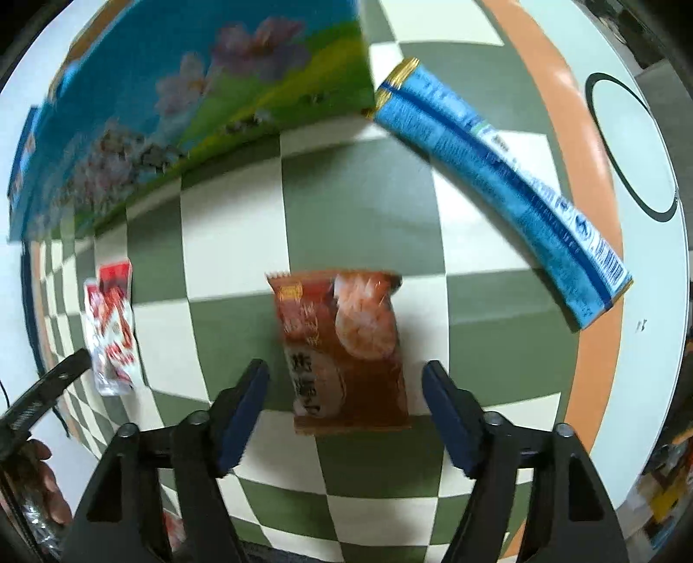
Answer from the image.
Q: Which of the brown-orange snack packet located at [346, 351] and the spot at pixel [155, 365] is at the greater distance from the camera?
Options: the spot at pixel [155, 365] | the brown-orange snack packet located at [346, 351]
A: the spot at pixel [155, 365]
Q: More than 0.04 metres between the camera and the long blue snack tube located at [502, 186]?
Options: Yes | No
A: Yes
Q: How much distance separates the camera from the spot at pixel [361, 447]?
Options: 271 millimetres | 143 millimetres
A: 143 millimetres
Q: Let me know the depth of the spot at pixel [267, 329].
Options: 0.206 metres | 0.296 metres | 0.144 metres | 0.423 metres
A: 0.144 metres
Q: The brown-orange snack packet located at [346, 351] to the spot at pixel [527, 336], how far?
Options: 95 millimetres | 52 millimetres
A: 95 millimetres
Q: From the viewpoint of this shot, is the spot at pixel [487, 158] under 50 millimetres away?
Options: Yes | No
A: No
